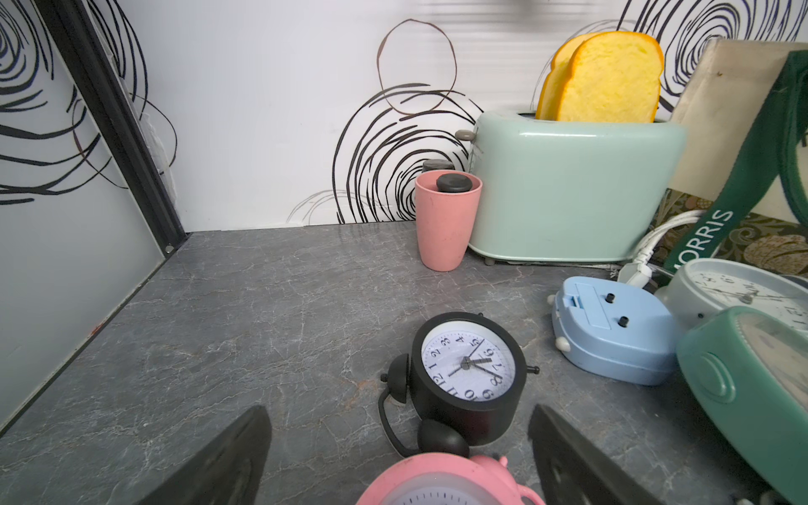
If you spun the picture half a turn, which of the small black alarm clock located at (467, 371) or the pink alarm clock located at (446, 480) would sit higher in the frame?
the pink alarm clock
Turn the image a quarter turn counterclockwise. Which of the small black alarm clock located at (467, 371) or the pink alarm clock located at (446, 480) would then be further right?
the pink alarm clock
